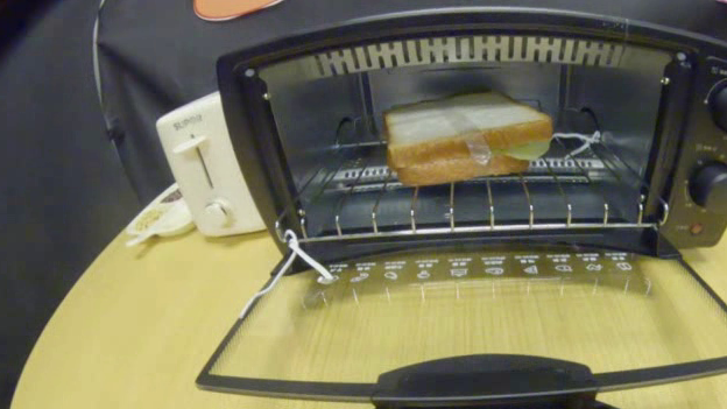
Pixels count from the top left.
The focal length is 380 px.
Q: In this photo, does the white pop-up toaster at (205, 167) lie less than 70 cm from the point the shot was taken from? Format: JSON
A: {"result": true}
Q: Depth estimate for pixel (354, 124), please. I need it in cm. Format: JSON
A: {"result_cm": 39.2}
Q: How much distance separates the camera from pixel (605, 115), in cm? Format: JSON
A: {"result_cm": 27.9}
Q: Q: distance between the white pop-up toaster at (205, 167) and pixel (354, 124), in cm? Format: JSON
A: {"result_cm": 15.4}
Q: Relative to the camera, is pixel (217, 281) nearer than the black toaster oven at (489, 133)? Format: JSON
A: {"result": false}
